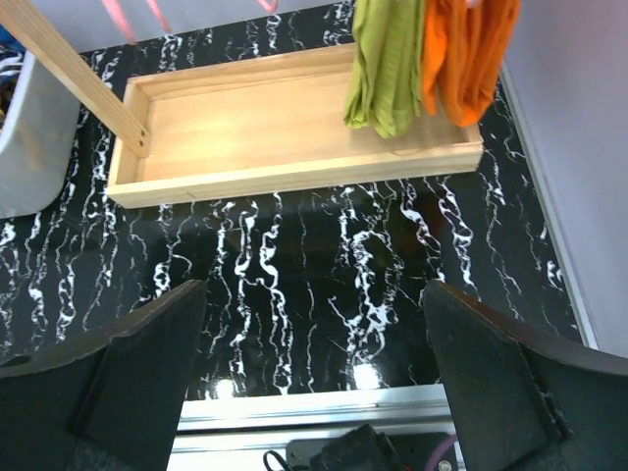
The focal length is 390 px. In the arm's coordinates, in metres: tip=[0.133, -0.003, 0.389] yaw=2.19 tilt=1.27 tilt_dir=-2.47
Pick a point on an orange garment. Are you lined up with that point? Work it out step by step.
Orange garment: pixel (465, 41)
Where the gripper would land if lowered straight down: (366, 365)
Gap right in the image ≈ 0.120 m
Gap up in the image ≈ 0.266 m
Image right, in the arm's axes = (cos(yaw), sin(yaw)) = (cos(2.19), sin(2.19)) = (-0.580, 0.814)
Image up, in the arm's axes = (-sin(yaw), cos(yaw)) = (-0.814, -0.580)
Move = gap right · image right + gap up · image up = 0.120 · (-0.580, 0.814) + 0.266 · (-0.814, -0.580) = (-0.286, -0.057) m
New position = tip + move = (0.133, -0.003) + (-0.286, -0.057) = (-0.153, -0.060) m
Distance to move = √((-0.286)² + (-0.057)²) = 0.292 m
Lined up (within 0.02 m)? 0.292 ≥ 0.02, so no
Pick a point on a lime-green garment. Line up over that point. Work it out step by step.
Lime-green garment: pixel (385, 90)
Where the gripper would land if lowered straight down: (366, 365)
Gap right in the image ≈ 0.045 m
Gap up in the image ≈ 0.261 m
Image right, in the arm's axes = (cos(yaw), sin(yaw)) = (cos(2.19), sin(2.19)) = (-0.580, 0.814)
Image up, in the arm's axes = (-sin(yaw), cos(yaw)) = (-0.814, -0.580)
Move = gap right · image right + gap up · image up = 0.045 · (-0.580, 0.814) + 0.261 · (-0.814, -0.580) = (-0.239, -0.115) m
New position = tip + move = (0.133, -0.003) + (-0.239, -0.115) = (-0.106, -0.118) m
Distance to move = √((-0.239)² + (-0.115)²) = 0.265 m
Already lined up (within 0.02 m)? 0.265 ≥ 0.02, so no
